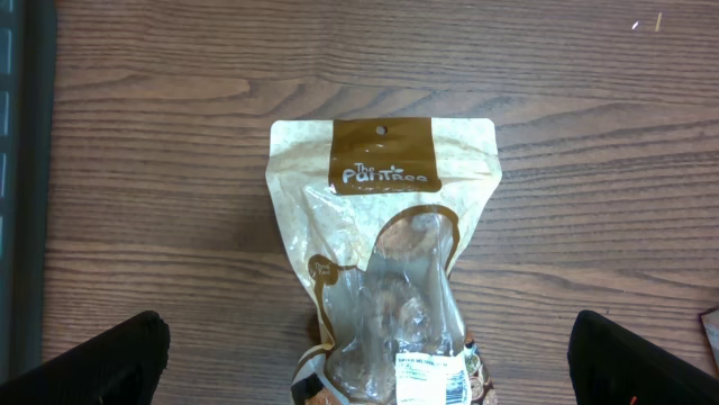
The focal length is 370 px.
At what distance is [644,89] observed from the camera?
0.258m

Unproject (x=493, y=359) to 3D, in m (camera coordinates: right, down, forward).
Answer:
(0.095, 0.112, 0.260)

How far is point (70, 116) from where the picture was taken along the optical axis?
25.9 centimetres

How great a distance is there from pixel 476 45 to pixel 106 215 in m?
0.291

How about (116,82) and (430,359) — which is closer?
(430,359)

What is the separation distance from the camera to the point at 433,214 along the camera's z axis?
0.224m

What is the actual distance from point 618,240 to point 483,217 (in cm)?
9.9

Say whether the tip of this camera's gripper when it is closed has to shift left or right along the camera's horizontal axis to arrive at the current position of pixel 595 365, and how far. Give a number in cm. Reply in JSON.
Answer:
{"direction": "right", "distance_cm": 4.8}

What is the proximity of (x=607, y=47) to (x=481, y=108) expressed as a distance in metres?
0.101

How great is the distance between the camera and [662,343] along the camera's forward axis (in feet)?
0.850

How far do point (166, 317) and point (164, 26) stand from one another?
0.684 ft

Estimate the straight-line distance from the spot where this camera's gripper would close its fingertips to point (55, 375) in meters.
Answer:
0.062

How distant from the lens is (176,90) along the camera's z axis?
0.850 ft

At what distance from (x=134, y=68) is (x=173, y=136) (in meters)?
0.057

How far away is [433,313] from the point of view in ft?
0.758

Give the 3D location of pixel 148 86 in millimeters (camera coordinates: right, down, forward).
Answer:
(-151, -84, 259)

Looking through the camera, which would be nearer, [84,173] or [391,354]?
[391,354]

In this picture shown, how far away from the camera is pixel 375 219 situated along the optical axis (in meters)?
0.228

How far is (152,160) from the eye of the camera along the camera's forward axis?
0.850 ft

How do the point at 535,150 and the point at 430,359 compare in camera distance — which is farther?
the point at 535,150

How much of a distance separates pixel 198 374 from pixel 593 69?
35.8 centimetres

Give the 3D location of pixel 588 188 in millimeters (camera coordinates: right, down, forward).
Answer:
(163, -10, 259)

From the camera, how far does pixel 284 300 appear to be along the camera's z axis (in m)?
0.259

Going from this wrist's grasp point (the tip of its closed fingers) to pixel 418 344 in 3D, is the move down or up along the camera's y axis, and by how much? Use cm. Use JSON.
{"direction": "down", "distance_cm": 5.6}

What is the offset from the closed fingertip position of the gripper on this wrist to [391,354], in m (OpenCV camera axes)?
(0.021, 0.063, 0.136)
